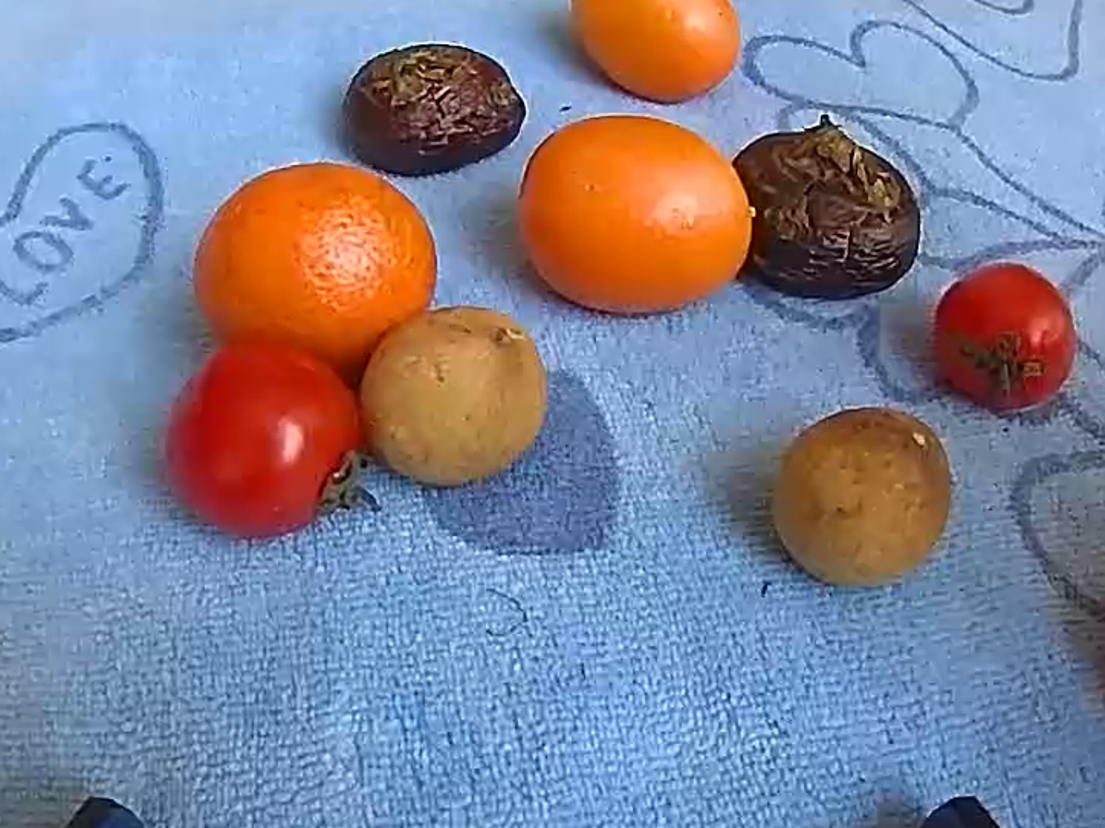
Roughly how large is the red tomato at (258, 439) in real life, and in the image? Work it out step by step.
Real span ≈ 2.7 cm
Opposite edges: (215, 525), (303, 354)
Apparent span = √((303 - 215)² + (525 - 354)²) = 192 px
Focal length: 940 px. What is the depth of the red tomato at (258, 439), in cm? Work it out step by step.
Depth = focal length × real span / apparent span = 940 × 2.7 / 192 = 13.2 cm
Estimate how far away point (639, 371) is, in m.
0.161
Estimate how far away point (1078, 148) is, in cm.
21.8
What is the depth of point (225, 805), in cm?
11.4
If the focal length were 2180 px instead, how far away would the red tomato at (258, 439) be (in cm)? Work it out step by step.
Depth = focal length × real span / apparent span = 2180 × 2.7 / 192 = 30.7 cm
